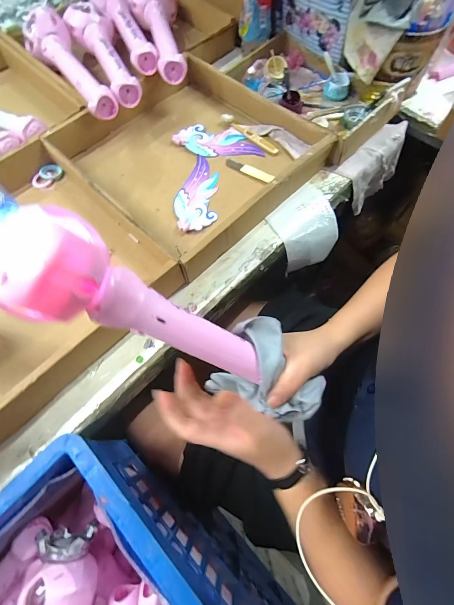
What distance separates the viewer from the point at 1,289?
0.19 m

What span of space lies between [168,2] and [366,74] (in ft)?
1.49

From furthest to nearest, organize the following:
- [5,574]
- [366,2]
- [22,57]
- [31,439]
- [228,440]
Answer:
[22,57]
[366,2]
[5,574]
[31,439]
[228,440]

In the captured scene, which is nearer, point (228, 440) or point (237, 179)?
point (228, 440)

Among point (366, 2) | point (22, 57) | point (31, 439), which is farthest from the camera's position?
point (22, 57)

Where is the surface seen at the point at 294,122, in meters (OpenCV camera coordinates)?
(0.119, -0.320, 0.528)

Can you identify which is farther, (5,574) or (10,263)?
(5,574)

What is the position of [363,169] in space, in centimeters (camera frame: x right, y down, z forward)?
(24.7, -24.2, 53.9)

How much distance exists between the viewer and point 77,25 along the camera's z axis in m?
0.61

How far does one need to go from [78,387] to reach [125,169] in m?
0.39

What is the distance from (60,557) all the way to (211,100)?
2.646ft

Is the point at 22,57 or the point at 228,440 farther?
the point at 22,57

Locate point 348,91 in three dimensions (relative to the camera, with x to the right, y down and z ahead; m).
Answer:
(0.242, -0.421, 0.593)

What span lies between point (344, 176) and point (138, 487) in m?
0.60

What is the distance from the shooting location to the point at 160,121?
0.60 metres

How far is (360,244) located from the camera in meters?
0.96

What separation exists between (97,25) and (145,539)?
0.88 m

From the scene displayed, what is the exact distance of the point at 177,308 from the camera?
280 mm

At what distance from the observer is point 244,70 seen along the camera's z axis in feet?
1.98

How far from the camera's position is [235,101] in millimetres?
590

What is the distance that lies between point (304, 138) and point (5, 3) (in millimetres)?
746

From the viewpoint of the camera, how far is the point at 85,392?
39.7cm

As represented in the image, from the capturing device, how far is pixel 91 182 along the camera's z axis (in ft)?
1.54
